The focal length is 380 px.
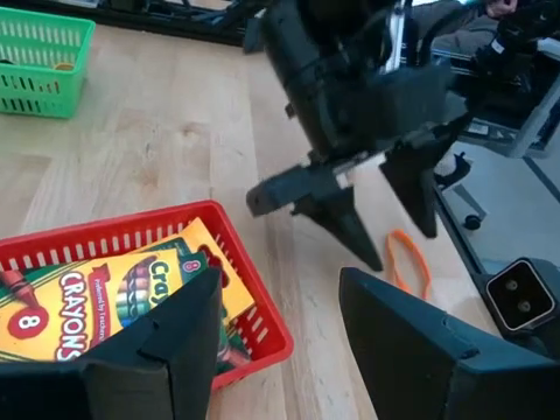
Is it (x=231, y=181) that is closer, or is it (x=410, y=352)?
(x=410, y=352)

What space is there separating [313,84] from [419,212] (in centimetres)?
13.4

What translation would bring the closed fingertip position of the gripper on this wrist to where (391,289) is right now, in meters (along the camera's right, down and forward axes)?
(0.025, -0.001, -0.019)

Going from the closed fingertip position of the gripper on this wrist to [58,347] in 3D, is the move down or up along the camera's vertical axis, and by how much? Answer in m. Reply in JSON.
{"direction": "down", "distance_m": 0.046}

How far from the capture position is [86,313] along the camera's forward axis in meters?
0.185

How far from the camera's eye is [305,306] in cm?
28.0

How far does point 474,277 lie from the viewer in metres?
0.343

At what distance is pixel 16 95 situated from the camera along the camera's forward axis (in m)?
0.318

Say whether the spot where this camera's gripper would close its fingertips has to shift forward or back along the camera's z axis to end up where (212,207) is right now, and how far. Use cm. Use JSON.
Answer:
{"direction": "forward", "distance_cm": 13.6}

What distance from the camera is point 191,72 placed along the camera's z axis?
18.49 inches

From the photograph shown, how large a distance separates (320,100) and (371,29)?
0.174 ft

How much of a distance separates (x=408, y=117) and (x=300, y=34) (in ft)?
0.308

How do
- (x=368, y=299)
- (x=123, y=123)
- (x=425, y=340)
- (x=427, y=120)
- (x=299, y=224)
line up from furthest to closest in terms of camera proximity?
(x=123, y=123) → (x=299, y=224) → (x=427, y=120) → (x=368, y=299) → (x=425, y=340)

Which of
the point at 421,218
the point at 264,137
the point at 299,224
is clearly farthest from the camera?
the point at 264,137

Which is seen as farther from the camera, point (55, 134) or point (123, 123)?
point (123, 123)

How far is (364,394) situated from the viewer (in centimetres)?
24.7

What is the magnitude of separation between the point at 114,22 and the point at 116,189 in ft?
1.057

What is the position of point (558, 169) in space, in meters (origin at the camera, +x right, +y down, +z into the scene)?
(1.632, -0.237, 2.352)

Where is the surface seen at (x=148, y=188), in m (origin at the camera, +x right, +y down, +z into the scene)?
(-0.114, -0.019, 0.319)

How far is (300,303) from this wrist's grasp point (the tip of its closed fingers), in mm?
178

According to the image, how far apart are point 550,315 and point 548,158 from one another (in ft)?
8.603

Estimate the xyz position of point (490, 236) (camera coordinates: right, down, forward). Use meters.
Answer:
(0.935, 0.118, 1.759)

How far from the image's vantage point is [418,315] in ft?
0.250

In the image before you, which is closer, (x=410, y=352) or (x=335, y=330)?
(x=410, y=352)

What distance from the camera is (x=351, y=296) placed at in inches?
3.89

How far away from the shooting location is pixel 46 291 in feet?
0.615

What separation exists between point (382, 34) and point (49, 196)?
27.1cm
